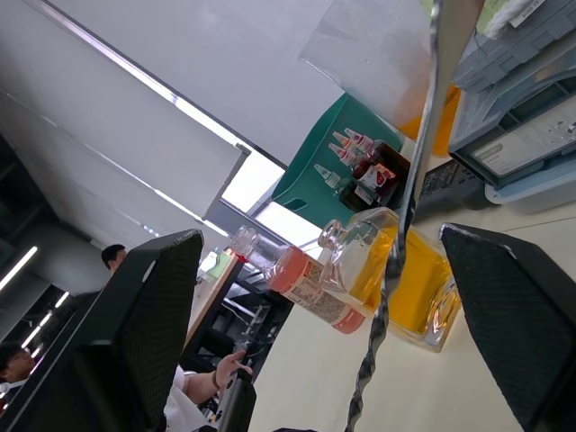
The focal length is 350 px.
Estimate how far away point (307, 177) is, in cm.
59.5
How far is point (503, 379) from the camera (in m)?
0.078
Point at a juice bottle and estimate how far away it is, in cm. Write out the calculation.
Position in the image: (291, 274)
Opposite edges: (233, 237), (364, 317)
Span in pixels = √((364 − 233)² + (317 − 237)²) = 153 px
Physical span ≈ 19.1 cm
Depth = focal length × physical span ÷ span in pixels = 350 × 19.1 ÷ 153 = 43.7 cm
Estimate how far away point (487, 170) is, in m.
0.318
